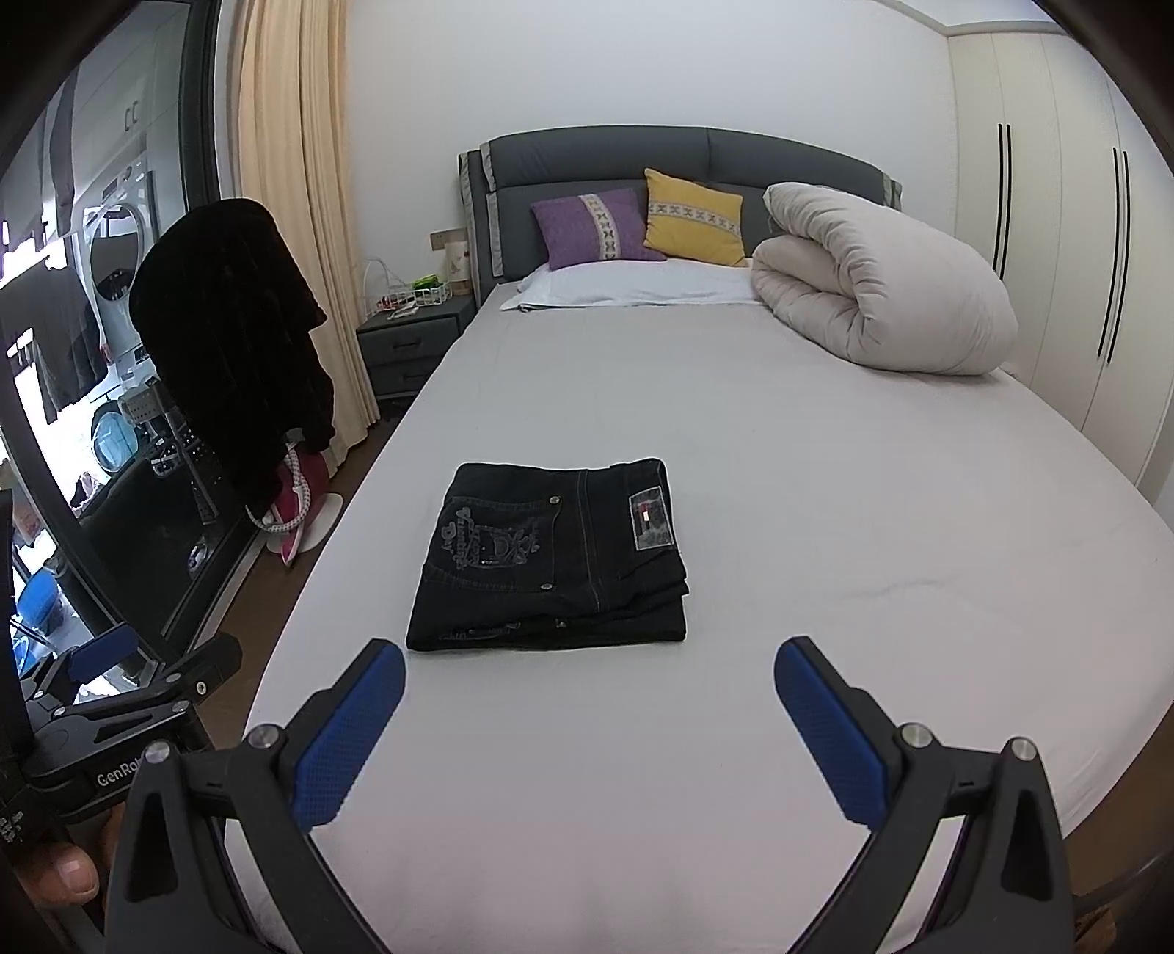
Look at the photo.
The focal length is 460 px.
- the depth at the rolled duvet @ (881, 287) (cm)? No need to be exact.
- 78 centimetres
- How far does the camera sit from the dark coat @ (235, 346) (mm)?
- 952 millimetres
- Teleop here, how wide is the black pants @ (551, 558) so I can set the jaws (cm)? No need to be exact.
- 25 centimetres
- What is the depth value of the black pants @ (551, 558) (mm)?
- 432 millimetres
